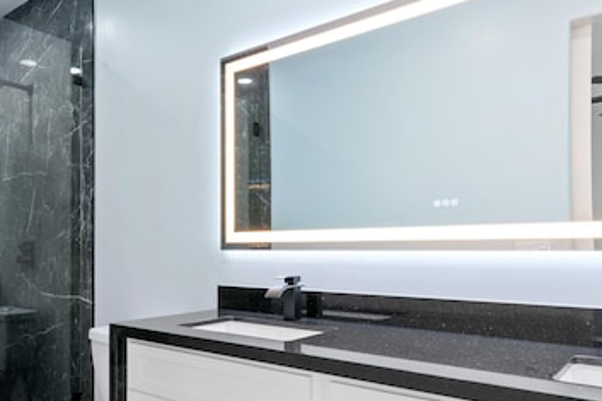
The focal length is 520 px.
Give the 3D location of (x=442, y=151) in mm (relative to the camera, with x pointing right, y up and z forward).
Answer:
(424, 147, 1746)

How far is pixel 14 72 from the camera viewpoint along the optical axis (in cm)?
289

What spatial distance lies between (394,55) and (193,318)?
114 centimetres

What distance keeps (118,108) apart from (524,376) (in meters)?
2.19

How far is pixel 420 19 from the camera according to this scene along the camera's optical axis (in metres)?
1.81

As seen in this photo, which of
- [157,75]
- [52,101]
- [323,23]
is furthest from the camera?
[52,101]

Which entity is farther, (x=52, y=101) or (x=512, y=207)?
(x=52, y=101)

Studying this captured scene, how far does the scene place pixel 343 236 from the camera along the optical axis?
1.89 m

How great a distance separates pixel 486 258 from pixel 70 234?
212 centimetres

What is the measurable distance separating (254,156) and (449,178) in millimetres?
752

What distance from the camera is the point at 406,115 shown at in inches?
71.3

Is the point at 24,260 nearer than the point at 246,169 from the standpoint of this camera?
No

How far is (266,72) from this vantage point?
2104 millimetres

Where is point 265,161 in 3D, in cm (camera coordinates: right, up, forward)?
(-15, 15, 209)

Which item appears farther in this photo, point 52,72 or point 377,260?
point 52,72

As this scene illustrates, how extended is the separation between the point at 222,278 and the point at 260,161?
508 millimetres

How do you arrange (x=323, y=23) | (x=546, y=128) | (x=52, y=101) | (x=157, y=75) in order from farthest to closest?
1. (x=52, y=101)
2. (x=157, y=75)
3. (x=323, y=23)
4. (x=546, y=128)

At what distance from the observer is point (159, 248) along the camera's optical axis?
2.35 metres

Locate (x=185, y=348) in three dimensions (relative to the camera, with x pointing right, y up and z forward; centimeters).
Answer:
(-33, -43, 143)

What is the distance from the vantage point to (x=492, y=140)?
167 cm

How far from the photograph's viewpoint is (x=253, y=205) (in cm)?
209

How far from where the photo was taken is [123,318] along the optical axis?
2.47 meters

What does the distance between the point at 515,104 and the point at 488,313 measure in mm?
600
